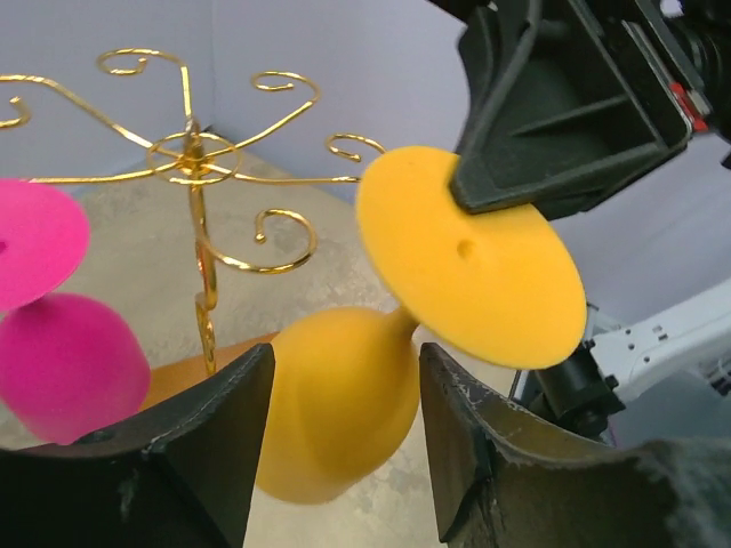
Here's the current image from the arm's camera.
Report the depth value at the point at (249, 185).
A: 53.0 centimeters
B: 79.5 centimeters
B: 79.5 centimeters
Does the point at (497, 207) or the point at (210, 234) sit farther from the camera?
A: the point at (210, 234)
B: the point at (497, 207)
A: the point at (210, 234)
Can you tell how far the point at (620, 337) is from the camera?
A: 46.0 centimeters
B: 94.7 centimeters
A: 46.0 centimeters
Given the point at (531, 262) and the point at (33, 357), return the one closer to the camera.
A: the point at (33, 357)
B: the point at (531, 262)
B: the point at (531, 262)
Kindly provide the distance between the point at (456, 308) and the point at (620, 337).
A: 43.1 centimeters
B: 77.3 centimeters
A: 43.1 centimeters
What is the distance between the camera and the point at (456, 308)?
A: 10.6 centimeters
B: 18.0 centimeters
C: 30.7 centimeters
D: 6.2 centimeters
A: 10.6 centimeters
